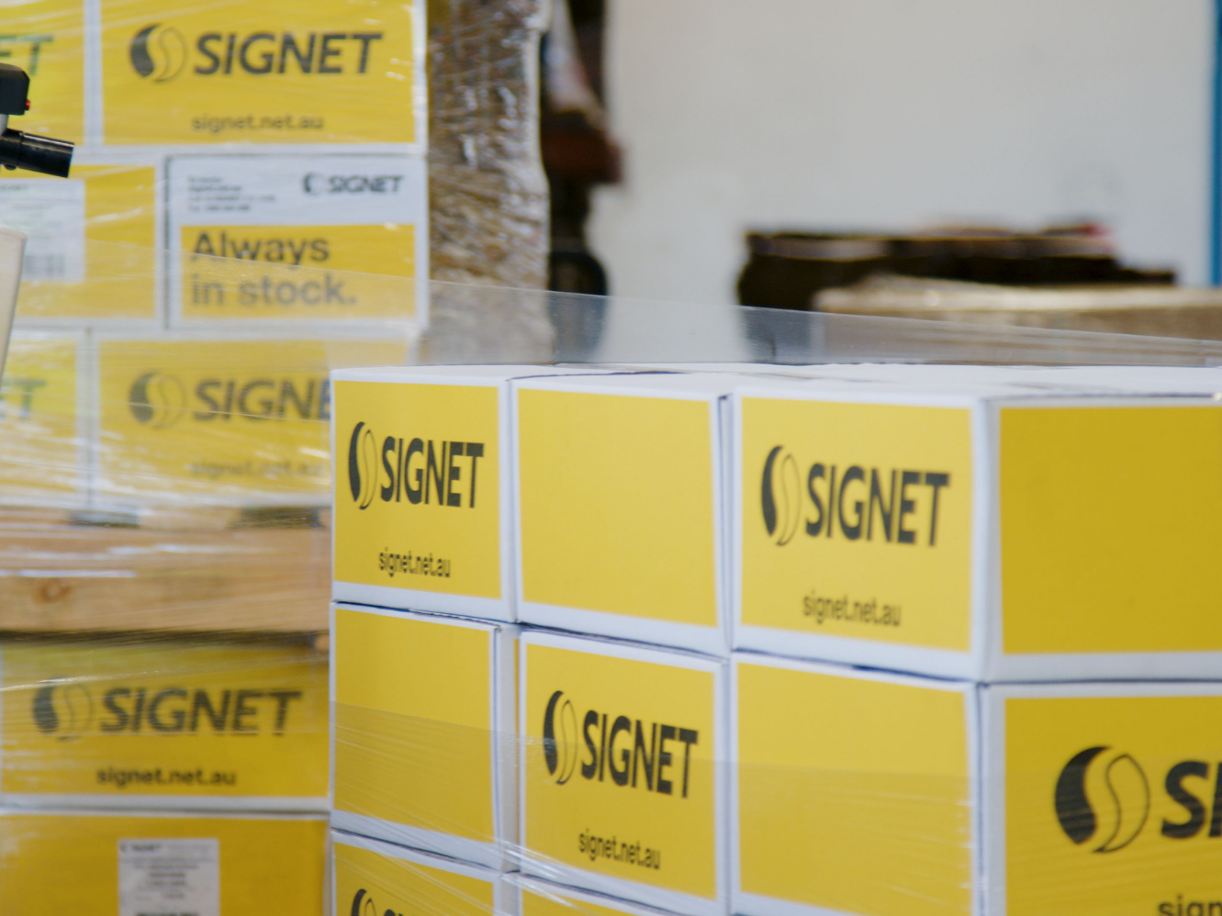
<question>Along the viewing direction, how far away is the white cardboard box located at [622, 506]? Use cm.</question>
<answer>183 cm</answer>
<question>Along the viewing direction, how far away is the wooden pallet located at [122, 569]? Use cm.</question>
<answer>237 cm</answer>
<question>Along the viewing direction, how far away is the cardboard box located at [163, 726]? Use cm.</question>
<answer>239 cm</answer>
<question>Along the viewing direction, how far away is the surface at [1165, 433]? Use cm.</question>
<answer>160 cm</answer>
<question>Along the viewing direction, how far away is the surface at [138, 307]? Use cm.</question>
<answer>236 cm</answer>
